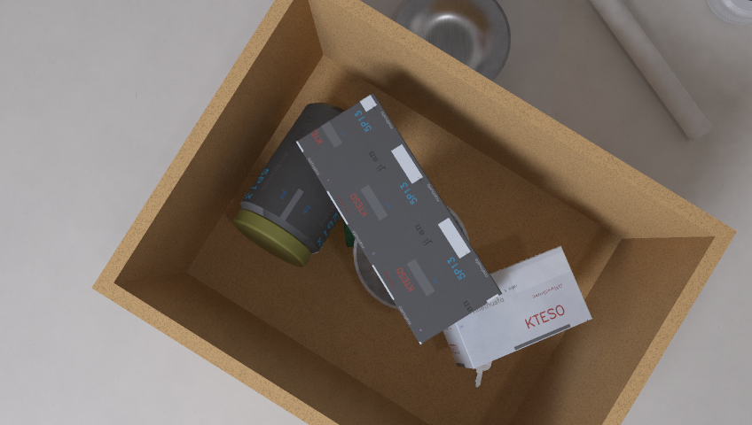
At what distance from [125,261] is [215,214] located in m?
0.192

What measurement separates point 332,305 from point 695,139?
42.1cm

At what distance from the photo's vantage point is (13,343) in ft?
2.571

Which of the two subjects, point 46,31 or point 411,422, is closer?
point 411,422

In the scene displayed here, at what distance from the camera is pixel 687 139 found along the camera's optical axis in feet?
2.602

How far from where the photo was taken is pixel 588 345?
691 millimetres

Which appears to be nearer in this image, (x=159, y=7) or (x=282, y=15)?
(x=282, y=15)

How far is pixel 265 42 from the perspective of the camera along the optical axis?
0.575 m

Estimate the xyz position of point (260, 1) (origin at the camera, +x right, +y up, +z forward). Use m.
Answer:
(-0.126, 0.230, 0.800)

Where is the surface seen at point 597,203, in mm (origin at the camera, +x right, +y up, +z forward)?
(209, 9, 696)

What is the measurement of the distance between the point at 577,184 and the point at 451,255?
168 millimetres

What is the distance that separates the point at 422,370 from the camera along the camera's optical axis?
77.9 cm

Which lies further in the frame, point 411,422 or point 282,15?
point 411,422

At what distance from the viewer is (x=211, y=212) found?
733 mm

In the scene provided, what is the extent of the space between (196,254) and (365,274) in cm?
18.8

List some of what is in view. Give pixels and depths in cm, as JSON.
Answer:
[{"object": "box", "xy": [398, 219], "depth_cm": 58.5}]

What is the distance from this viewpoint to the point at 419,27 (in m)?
0.791

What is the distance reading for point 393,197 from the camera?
58.7 centimetres
